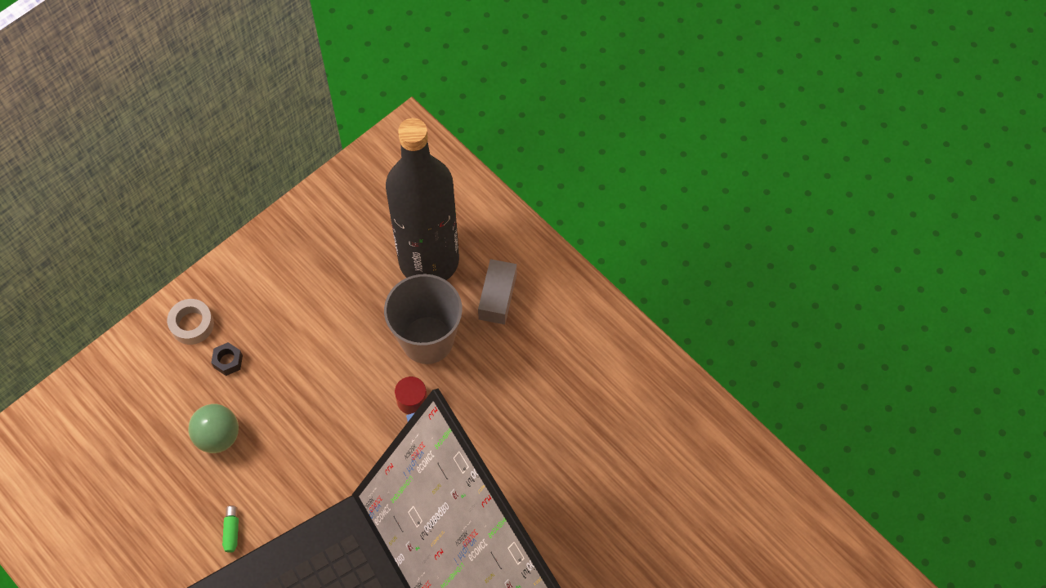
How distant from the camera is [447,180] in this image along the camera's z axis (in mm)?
1538

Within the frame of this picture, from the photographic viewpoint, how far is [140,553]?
156.0cm

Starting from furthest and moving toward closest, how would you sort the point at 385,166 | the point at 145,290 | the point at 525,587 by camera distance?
the point at 145,290
the point at 385,166
the point at 525,587

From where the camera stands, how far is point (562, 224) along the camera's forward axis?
8.246 ft

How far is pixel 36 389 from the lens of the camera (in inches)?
64.66

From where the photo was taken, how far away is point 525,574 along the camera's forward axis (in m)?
1.383

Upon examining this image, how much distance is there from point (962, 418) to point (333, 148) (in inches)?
45.52

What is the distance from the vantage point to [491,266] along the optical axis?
1.680 m

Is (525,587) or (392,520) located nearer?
(525,587)

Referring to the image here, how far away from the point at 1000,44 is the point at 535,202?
0.972 meters

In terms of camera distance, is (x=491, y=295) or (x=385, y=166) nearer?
(x=491, y=295)

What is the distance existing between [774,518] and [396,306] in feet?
1.644

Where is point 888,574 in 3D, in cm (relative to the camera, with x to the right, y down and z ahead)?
(41.2, 31.6, 155.5)

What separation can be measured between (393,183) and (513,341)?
266 mm

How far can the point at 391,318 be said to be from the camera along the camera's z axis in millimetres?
1608

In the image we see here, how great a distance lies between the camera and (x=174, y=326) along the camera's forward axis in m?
1.658

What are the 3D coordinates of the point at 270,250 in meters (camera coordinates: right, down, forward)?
(-0.314, -0.055, 1.723)
